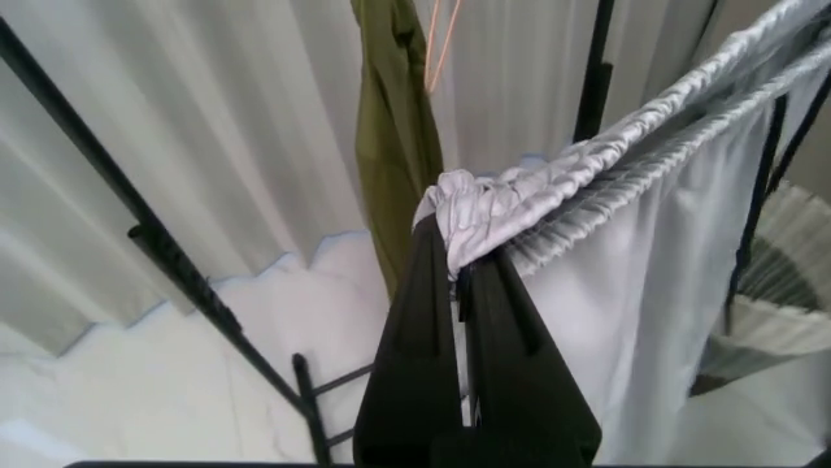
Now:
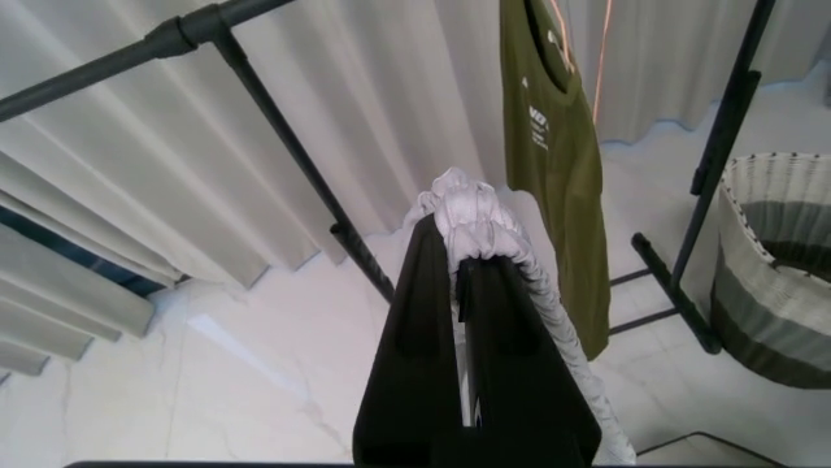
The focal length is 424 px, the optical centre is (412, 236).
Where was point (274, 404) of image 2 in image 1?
out of view
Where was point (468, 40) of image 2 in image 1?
[331, 54]
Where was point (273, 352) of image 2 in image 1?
[87, 440]
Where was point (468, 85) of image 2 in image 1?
[334, 103]
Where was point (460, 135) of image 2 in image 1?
[330, 161]
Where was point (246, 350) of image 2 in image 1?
[44, 442]
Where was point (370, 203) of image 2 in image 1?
[228, 239]
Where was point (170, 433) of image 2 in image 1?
out of view
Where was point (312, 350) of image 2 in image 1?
[145, 428]
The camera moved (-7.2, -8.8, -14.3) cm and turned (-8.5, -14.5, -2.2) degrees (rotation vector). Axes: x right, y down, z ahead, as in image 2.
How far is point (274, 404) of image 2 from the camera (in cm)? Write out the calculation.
In image 1: out of view, so can't triangulate
Depth by eye ~ 139.6 cm
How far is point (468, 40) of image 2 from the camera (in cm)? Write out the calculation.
In image 1: (331, 54)
Lens distortion: small
Without the rotation = (331, 54) rotated by (8.5, 14.5, 2.2) degrees = (446, -24)
Shift in y = -24 - 40 = -64 px
Pixels from centre = -24 - 236 = -260 px
Depth = (focal length * move down - pixels from centre * move ahead) / shift = (424 * (-8.8) - (-260) * (-14.3)) / (-64) = (-3731.2 - 3718) / (-64) = -7449.2 / (-64) = 116.4 cm
